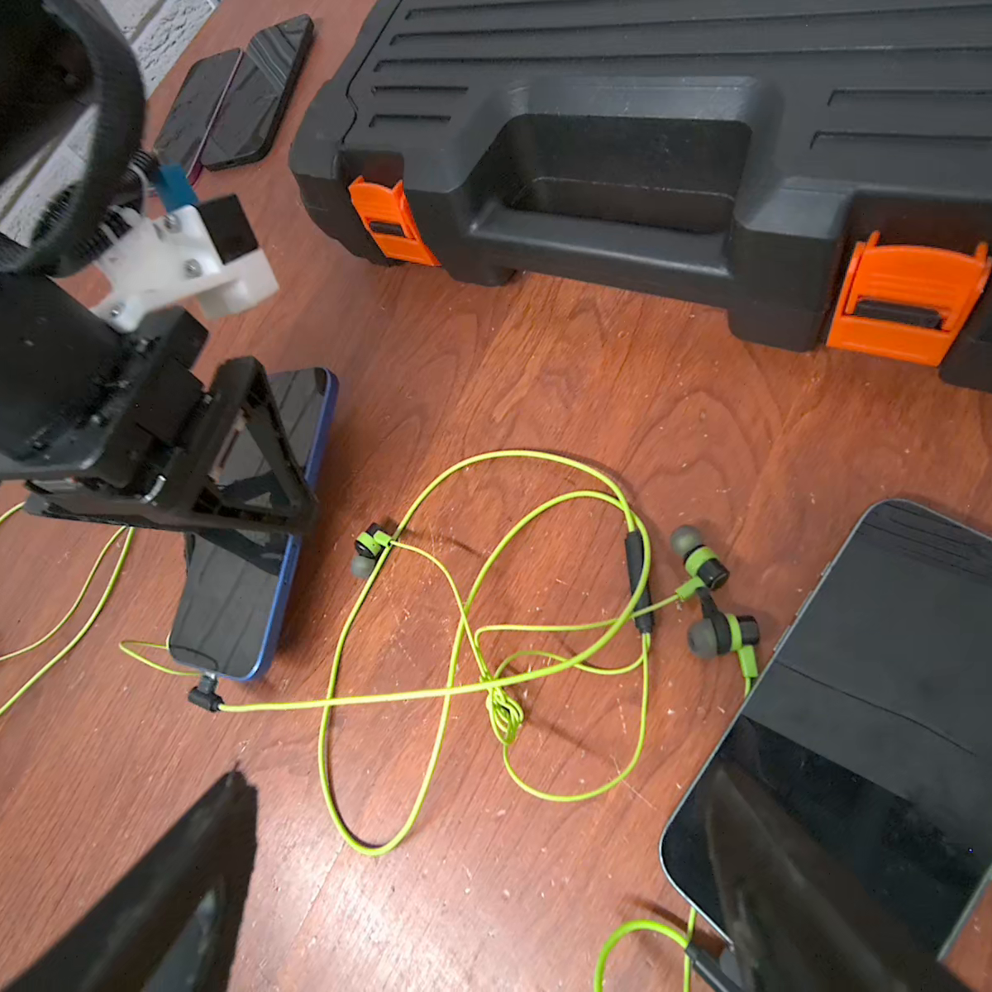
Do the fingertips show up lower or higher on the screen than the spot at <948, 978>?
Higher.
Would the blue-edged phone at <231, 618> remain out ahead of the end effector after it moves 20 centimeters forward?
No.
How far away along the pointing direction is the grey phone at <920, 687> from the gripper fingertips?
About 6.7 centimeters.
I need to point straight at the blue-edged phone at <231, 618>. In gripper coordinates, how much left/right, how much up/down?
12.2 centimeters to the left; 8.4 centimeters down.
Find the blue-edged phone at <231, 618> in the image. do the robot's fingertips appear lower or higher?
Lower.
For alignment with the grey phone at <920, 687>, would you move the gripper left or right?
Right.
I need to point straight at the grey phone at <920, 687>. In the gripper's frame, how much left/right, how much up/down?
13.5 centimeters to the right; 4.1 centimeters down.
